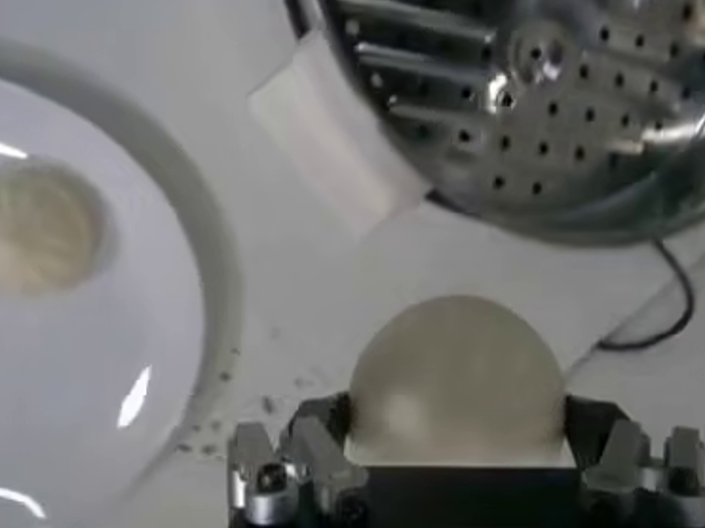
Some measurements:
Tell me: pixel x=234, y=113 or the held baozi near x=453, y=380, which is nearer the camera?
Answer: held baozi near x=453, y=380
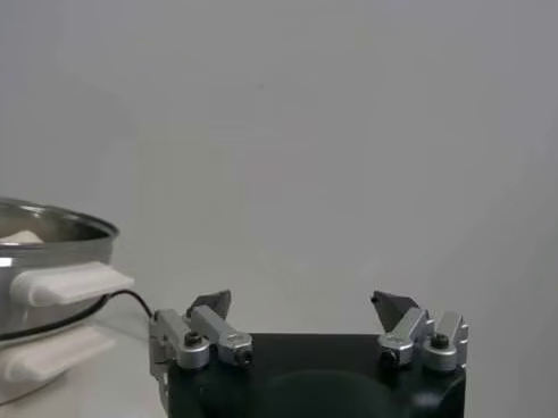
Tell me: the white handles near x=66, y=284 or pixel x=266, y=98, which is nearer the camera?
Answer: white handles near x=66, y=284
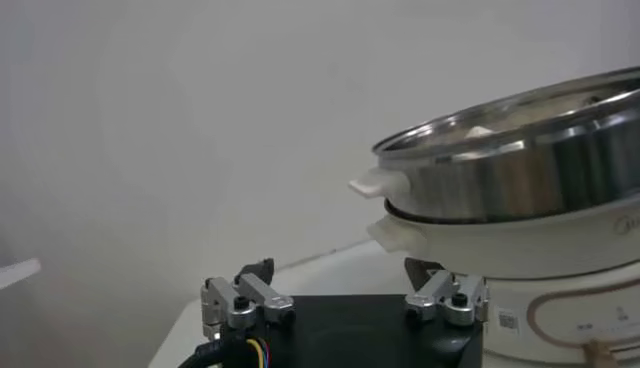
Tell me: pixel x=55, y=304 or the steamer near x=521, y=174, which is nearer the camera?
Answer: steamer near x=521, y=174
